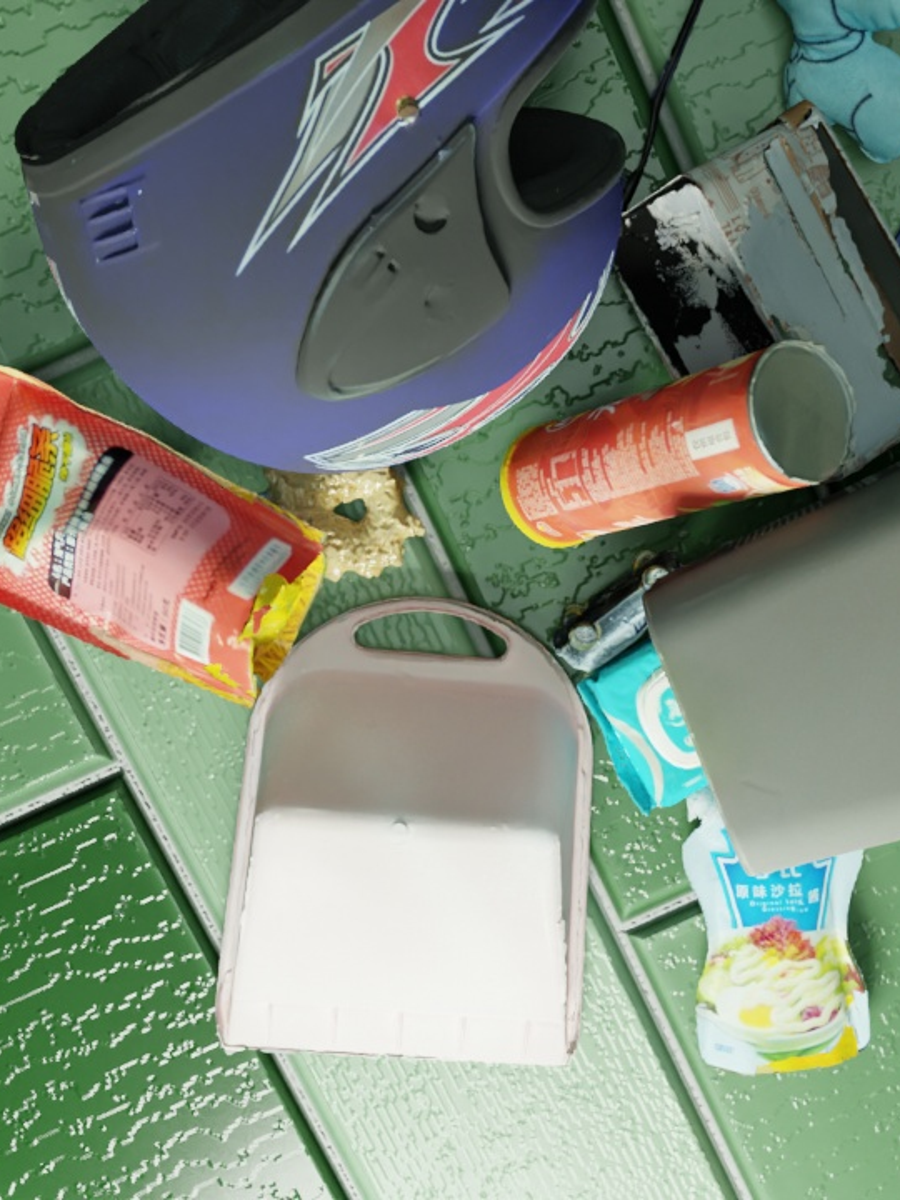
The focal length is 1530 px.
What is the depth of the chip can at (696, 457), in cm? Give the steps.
Edge pixels: (508, 515), (851, 394)
Physical span parallel to the image plane: about 18.8 cm
Span in pixels = sqrt((851 - 508)^2 + (515 - 394)^2) = 364 px
Depth = focal length * physical span / span in pixels = 1530 * 18.8 / 364 = 79.0 cm
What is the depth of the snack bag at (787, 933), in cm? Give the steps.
Edge pixels: (709, 792), (722, 1069)
Physical span parallel to the image plane: about 17.0 cm
Span in pixels = sqrt((722 - 709)^2 + (1069 - 792)^2) = 277 px
Depth = focal length * physical span / span in pixels = 1530 * 17.0 / 277 = 93.9 cm
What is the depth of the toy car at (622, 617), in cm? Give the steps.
Edge pixels: (558, 659), (675, 568)
Physical span parallel to the image plane: about 8.7 cm
Span in pixels = sqrt((675 - 558)^2 + (659 - 568)^2) = 148 px
Depth = focal length * physical span / span in pixels = 1530 * 8.7 / 148 = 89.9 cm
